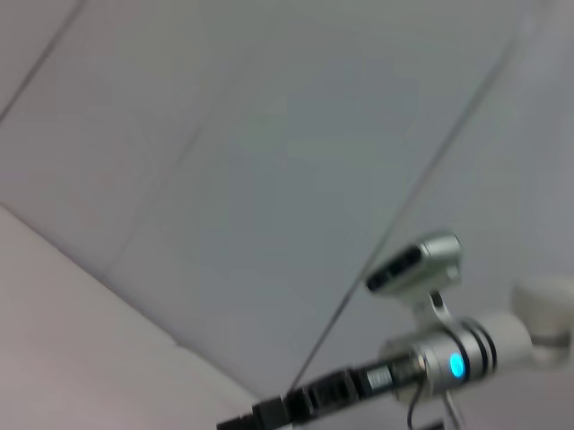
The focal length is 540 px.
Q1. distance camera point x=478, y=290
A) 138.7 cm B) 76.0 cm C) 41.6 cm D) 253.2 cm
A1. B

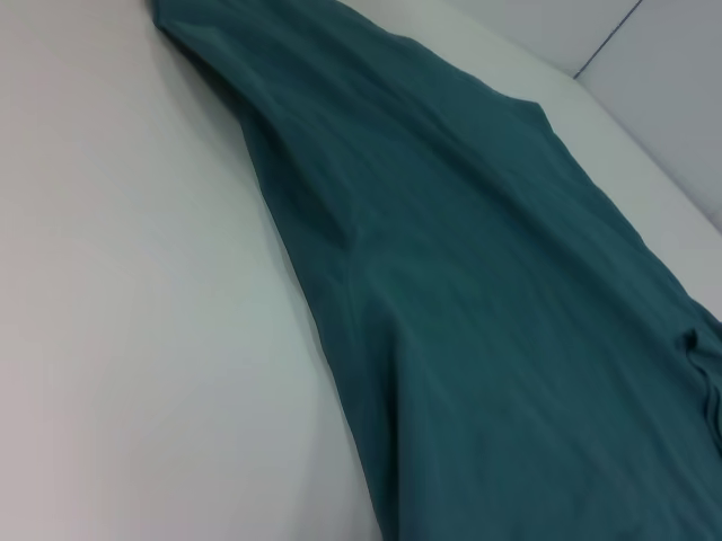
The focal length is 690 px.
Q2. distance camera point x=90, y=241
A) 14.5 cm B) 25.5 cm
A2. B

